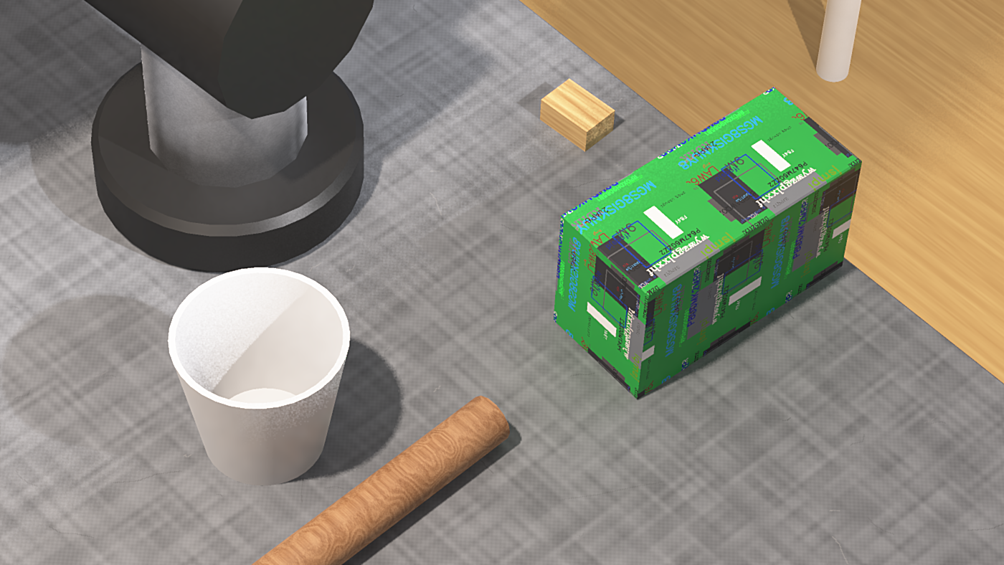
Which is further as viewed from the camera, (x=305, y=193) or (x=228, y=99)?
(x=305, y=193)

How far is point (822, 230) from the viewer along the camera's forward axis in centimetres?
140.8

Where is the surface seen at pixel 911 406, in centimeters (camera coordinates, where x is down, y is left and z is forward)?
(6.1, -20.1, 139.3)

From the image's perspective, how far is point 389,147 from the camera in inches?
58.78

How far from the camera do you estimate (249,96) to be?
1.34 m

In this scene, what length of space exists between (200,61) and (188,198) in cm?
12.2

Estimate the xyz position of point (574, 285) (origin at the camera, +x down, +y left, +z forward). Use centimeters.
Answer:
(0.2, -3.5, 138.3)

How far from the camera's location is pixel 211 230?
55.45 inches

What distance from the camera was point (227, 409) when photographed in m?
1.29

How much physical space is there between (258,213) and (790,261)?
0.27 meters

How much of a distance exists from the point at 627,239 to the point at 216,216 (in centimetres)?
21.1

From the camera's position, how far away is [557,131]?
4.932ft

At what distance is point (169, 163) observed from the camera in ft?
4.67

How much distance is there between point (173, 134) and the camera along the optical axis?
1406 millimetres

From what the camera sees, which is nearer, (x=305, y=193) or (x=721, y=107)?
(x=305, y=193)

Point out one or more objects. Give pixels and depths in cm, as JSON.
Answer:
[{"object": "cup", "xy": [260, 362], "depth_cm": 137.2}, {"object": "box", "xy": [704, 241], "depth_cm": 135.1}]

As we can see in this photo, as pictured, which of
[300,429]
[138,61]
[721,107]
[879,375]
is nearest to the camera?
[300,429]

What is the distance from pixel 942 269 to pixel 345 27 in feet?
3.43
